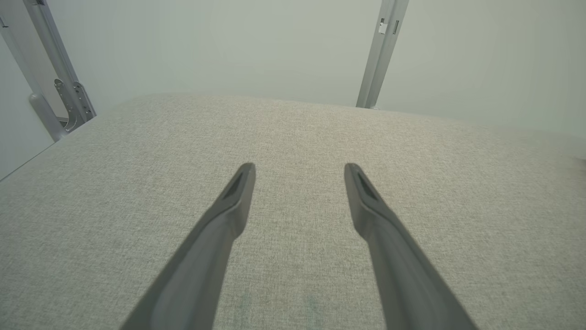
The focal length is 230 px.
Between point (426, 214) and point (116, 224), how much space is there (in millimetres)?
281

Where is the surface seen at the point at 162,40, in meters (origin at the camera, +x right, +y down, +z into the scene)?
(-0.353, -0.322, 0.584)

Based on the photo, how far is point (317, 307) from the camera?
152 millimetres

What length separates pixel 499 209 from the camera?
0.757ft

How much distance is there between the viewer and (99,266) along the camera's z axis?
0.509ft

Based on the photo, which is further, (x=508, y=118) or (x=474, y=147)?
(x=508, y=118)

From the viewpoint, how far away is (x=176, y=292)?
5.6 centimetres

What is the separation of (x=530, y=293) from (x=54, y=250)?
374mm

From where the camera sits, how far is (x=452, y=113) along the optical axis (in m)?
0.713

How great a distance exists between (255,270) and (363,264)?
3.30 inches

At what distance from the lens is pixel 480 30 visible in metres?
0.575

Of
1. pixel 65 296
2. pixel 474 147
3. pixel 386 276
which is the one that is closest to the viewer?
pixel 386 276

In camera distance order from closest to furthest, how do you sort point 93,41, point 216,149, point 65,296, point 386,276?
point 386,276 → point 65,296 → point 216,149 → point 93,41

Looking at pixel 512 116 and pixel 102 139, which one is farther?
pixel 512 116

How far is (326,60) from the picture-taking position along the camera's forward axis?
62.6 centimetres

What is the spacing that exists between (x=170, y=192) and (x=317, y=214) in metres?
0.140

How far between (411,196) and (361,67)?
0.510 m

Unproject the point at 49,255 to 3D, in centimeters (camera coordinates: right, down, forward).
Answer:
(-18.5, 7.2, 15.6)

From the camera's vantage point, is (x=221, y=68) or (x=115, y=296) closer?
(x=115, y=296)

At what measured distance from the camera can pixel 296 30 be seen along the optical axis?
22.90 inches

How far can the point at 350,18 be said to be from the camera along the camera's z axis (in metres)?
0.567

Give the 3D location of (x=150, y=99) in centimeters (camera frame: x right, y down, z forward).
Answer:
(-23.7, -10.0, 36.4)

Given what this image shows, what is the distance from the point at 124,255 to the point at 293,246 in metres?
0.128
